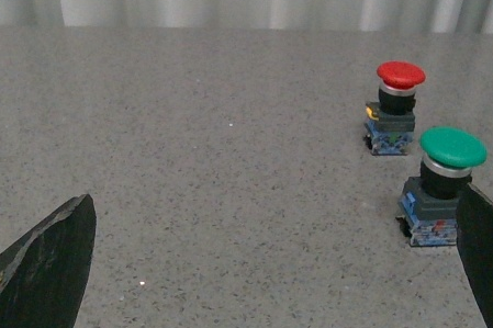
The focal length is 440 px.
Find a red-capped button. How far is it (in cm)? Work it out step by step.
Pixel: (400, 74)
Opposite edges: (379, 75), (425, 75)
Apparent size = 425 - 379 = 46 px
Real size ~ 3.7 cm
Distance from the camera = focal length * real size / apparent size = 440 * 3.7 / 46 = 35.4 cm
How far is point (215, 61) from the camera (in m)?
0.571
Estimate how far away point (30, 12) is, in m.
0.719
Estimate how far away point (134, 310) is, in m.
0.248
